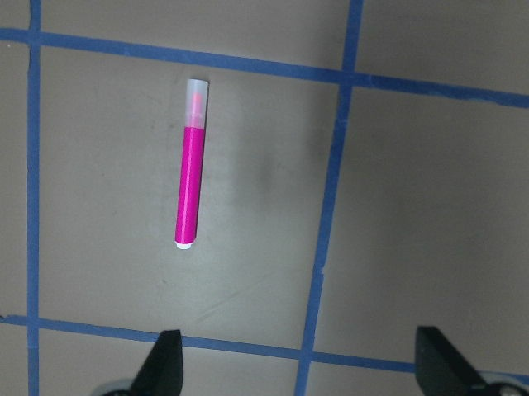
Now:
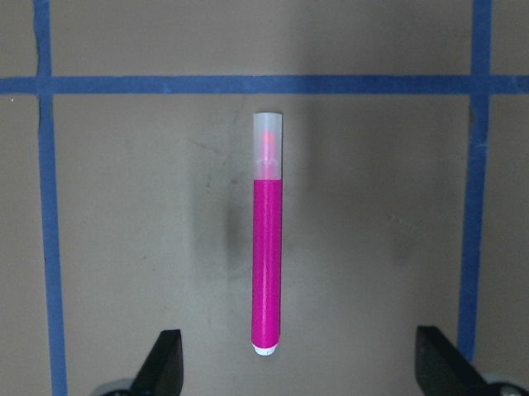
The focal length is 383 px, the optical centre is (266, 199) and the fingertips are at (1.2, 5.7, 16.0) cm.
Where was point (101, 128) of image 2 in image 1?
[75, 75]
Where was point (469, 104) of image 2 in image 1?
[338, 91]
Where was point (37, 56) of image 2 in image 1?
[30, 14]
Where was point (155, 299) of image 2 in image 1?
[108, 205]
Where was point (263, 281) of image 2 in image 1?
[185, 196]
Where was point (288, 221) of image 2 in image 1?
[208, 159]
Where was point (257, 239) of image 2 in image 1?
[183, 167]
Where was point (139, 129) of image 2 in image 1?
[104, 79]
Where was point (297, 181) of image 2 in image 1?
[217, 131]
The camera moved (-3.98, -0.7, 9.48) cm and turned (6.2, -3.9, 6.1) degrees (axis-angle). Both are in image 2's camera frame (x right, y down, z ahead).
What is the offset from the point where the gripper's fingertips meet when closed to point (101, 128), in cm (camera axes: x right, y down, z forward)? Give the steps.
Match in image 1: (75, 75)
Lens distortion: small
With the camera's turn undone = (75, 75) rotated by (-6.2, 3.9, -6.1) degrees = (102, 141)
Parallax in y = 141 − 128 = 13 px
Pixels from centre = 141 − 199 = -58 px
Depth = (focal length × move down − pixels from centre × move ahead) ÷ parallax = (383 × (-0.7) − (-58) × 9.48) ÷ 13 = (-268.1 − (-549.84)) ÷ 13 = 281.74 ÷ 13 = 21.7 cm
Right of the camera = (x − centre x) × depth ÷ focal length = (101 − 266) × 21.7 ÷ 383 = -9.3 cm
Down from the camera = (y − centre y) × depth ÷ focal length = (128 − 199) × 21.7 ÷ 383 = -4.0 cm
Offset = (right, down, depth) − fingertips = (-9.3, -4.0, 21.7) − (1.2, 5.7, 16.0) = (-10.5, -9.7, 5.7) cm
Between the fingers? no
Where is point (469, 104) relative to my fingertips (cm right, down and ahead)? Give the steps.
Match in image 1: (338, 91)
Lens distortion: small
With the camera's turn undone = (338, 91) rotated by (-6.2, 3.9, -6.1) degrees = (354, 125)
Parallax in x = 354 − 469 = -115 px
Pixels from centre = 354 − 266 = 88 px
Depth = (focal length × move right − pixels from centre × move ahead) ÷ parallax = (383 × (-3.98) − 88 × 9.48) ÷ (-115) = (-1524.34 − 834.24) ÷ (-115) = -2358.58 ÷ (-115) = 20.5 cm
Right of the camera = (x − centre x) × depth ÷ focal length = (469 − 266) × 20.5 ÷ 383 = 10.9 cm
Down from the camera = (y − centre y) × depth ÷ focal length = (104 − 199) × 20.5 ÷ 383 = -5.1 cm
Offset = (right, down, depth) − fingertips = (10.9, -5.1, 20.5) − (1.2, 5.7, 16.0) = (9.7, -10.8, 4.5) cm
Between the fingers? no
